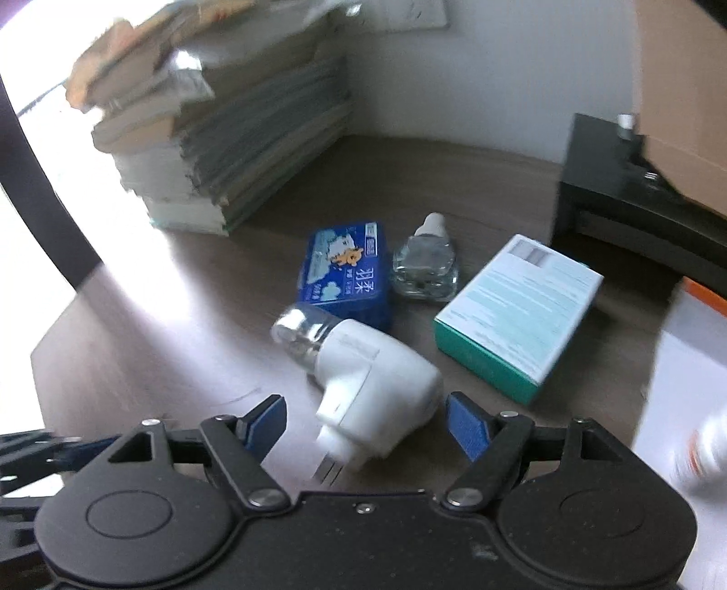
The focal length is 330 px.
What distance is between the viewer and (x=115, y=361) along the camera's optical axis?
10.82 inches

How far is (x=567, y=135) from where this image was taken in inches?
12.58

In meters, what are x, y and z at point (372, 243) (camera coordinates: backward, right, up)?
(-0.245, 0.005, 0.055)

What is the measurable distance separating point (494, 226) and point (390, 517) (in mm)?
286

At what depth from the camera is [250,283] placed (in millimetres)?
300

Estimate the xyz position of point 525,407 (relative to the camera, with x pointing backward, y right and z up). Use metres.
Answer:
(-0.178, 0.093, -0.052)

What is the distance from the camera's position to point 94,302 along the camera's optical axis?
360 millimetres

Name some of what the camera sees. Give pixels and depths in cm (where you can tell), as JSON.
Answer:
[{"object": "black stand", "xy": [636, 200], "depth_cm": 16.2}, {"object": "small clear bottle", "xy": [425, 266]}, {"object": "blue tissue pack", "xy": [346, 272], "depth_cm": 23.1}]

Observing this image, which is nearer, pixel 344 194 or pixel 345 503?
pixel 345 503

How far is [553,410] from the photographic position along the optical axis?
0.566 ft

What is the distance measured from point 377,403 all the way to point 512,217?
0.235 m

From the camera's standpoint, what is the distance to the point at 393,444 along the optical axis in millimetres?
158

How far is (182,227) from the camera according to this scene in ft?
1.345

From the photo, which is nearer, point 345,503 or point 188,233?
point 345,503

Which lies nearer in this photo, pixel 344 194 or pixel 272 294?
pixel 272 294

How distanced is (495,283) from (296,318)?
0.123m

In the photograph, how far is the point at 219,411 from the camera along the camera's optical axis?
0.217m

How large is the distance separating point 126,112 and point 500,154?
456mm
